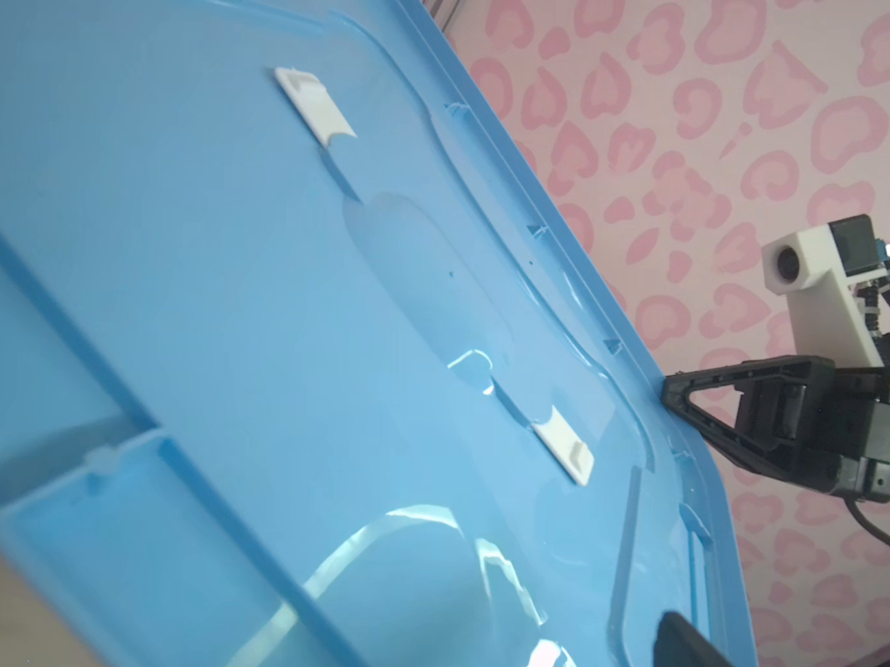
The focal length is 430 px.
With sorted(objs, key=lambda o: o.x), would the blue lid appear after or before a detection at the image's centre column? Return JSON. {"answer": "before"}
After turning the printed photo 180 degrees, which side of the white side latch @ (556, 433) is the blue lid on, left or right? Return JSON. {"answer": "right"}
